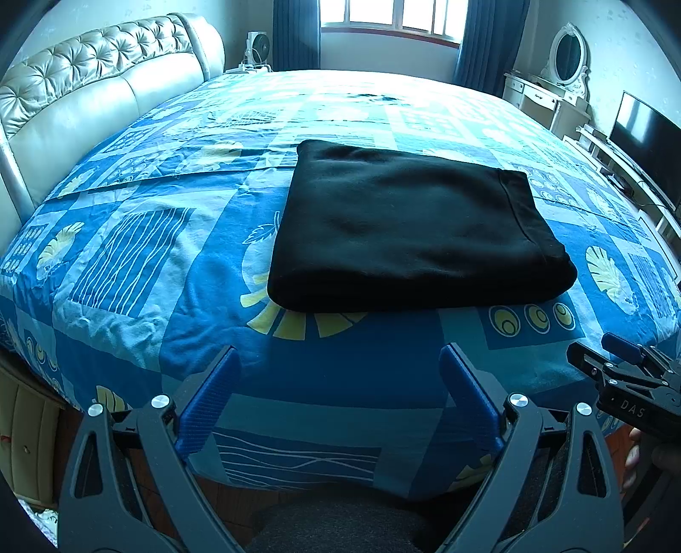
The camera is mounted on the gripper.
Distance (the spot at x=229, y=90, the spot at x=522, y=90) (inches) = 107
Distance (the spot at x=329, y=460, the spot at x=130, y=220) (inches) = 15
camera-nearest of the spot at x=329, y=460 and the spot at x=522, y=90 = spot at x=329, y=460
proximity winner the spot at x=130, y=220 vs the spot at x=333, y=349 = spot at x=333, y=349
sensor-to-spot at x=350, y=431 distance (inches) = 7
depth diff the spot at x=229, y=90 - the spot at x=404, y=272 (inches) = 27
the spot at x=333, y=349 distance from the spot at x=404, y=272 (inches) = 3
